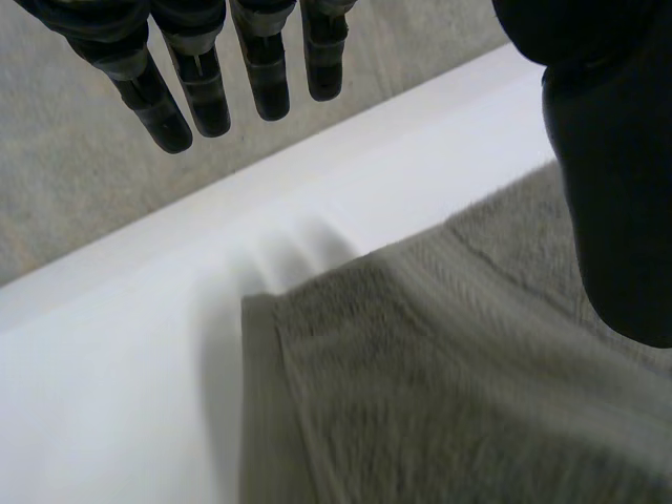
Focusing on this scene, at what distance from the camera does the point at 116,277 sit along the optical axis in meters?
0.34

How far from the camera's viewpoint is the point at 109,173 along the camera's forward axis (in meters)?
0.46

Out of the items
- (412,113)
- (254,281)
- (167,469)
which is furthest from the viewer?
(412,113)

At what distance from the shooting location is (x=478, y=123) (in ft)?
1.14

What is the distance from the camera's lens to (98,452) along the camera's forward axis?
0.559 feet

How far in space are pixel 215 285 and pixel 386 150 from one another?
0.644 feet

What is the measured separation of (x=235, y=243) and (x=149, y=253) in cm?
10.2

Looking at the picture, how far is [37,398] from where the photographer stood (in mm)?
222

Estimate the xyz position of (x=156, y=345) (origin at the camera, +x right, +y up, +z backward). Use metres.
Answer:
(-0.099, -0.050, -0.226)

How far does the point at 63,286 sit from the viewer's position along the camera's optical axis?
0.38m

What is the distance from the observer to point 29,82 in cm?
40.8

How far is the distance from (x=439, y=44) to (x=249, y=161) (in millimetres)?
296

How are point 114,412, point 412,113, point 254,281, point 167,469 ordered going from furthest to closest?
point 412,113
point 254,281
point 114,412
point 167,469

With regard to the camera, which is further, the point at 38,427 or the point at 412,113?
the point at 412,113

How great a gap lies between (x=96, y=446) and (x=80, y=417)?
30mm

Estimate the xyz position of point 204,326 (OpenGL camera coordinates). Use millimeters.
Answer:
(-73, -39, -226)

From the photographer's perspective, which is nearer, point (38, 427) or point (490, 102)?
point (38, 427)

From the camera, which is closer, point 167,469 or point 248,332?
point 167,469

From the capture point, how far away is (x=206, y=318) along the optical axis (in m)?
0.23

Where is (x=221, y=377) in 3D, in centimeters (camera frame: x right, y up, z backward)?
(-5.3, -5.5, -18.7)

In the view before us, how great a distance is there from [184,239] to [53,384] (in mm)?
156

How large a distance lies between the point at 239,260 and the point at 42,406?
0.13 m

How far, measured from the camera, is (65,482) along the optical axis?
162 mm
